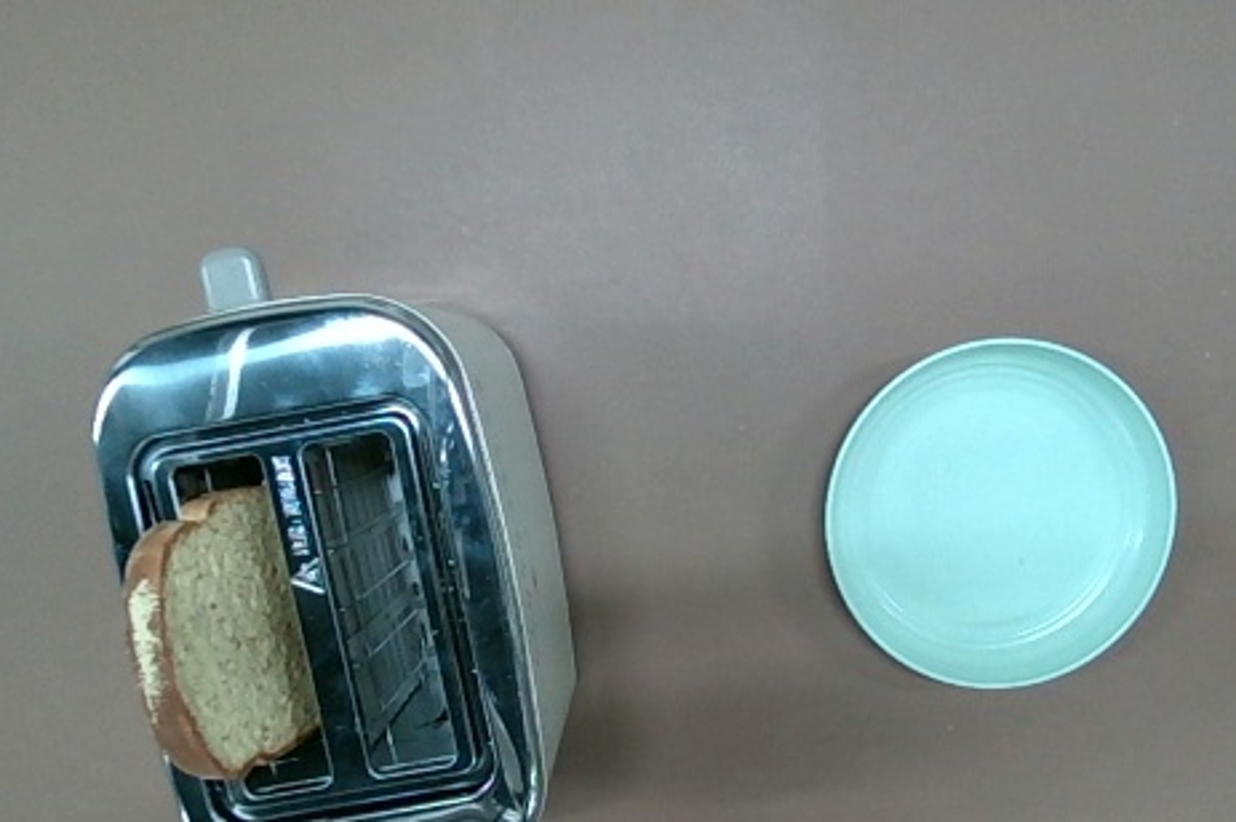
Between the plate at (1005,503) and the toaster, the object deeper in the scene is the plate.
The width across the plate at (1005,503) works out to 19.9 cm.
